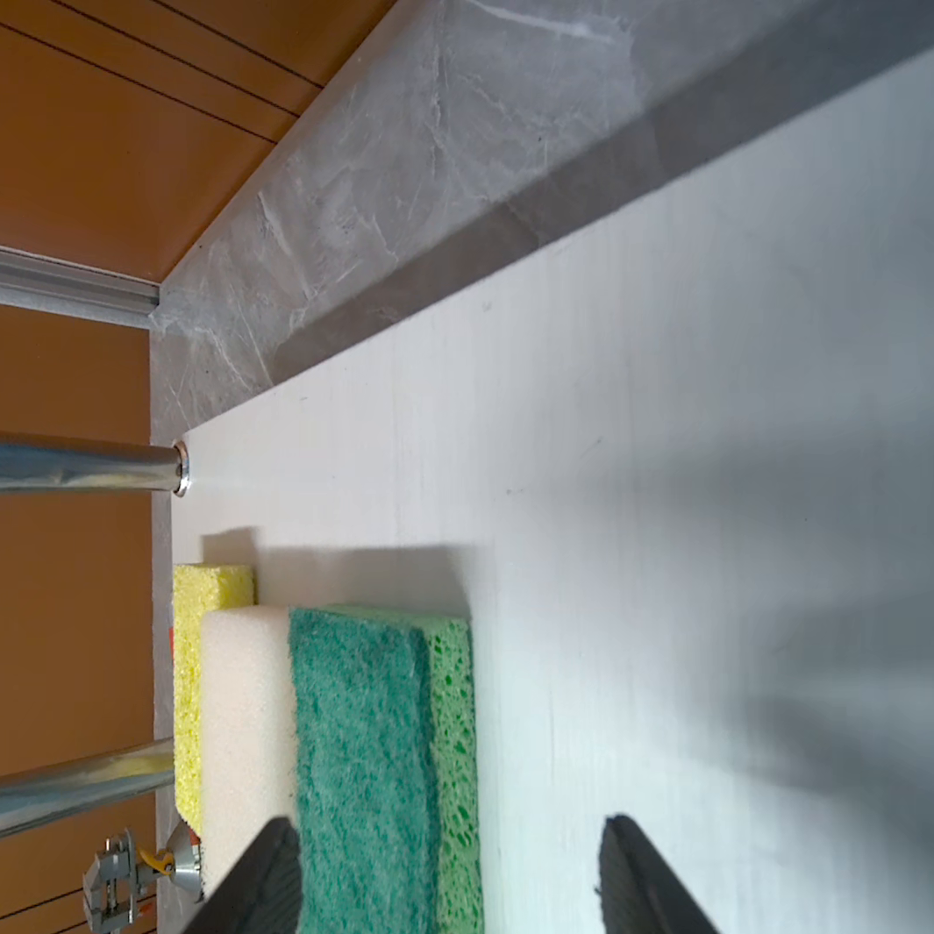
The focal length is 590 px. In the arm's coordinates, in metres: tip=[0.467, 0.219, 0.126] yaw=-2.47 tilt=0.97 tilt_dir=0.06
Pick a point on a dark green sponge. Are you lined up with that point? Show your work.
Dark green sponge: pixel (382, 670)
Where the gripper would land if lowered straight down: (622, 776)
Error right in the picture ≈ -0.063 m
Error up in the picture ≈ 0.013 m
Picture right, in the arm's axes = (cos(yaw), sin(yaw)) = (cos(-2.47), sin(-2.47)) = (-0.783, -0.622)
Picture up, in the arm's axes = (-sin(yaw), cos(yaw)) = (0.622, -0.783)
Move = error right × picture right + error up × picture up = -0.063 × (-0.783, -0.622) + 0.013 × (0.622, -0.783) = (0.057, 0.029) m
New position = tip + move = (0.467, 0.219) + (0.057, 0.029) = (0.524, 0.248) m
Distance to move = √(0.057² + 0.029²) = 0.064 m
Lined up (within 0.02 m)? 0.064 ≥ 0.02, so no
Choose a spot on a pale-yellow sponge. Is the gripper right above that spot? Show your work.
Pale-yellow sponge: pixel (207, 586)
Where the gripper would land if lowered straight down: (622, 776)
Error right in the picture ≈ -0.208 m
Error up in the picture ≈ 0.025 m
Picture right, in the arm's axes = (cos(yaw), sin(yaw)) = (cos(-2.47), sin(-2.47)) = (-0.783, -0.622)
Picture up, in the arm's axes = (-sin(yaw), cos(yaw)) = (0.622, -0.783)
Move = error right × picture right + error up × picture up = -0.208 × (-0.783, -0.622) + 0.025 × (0.622, -0.783) = (0.178, 0.110) m
New position = tip + move = (0.467, 0.219) + (0.178, 0.110) = (0.645, 0.329) m
Distance to move = √(0.178² + 0.110²) = 0.209 m
Lined up (within 0.02 m)? 0.209 ≥ 0.02, so no
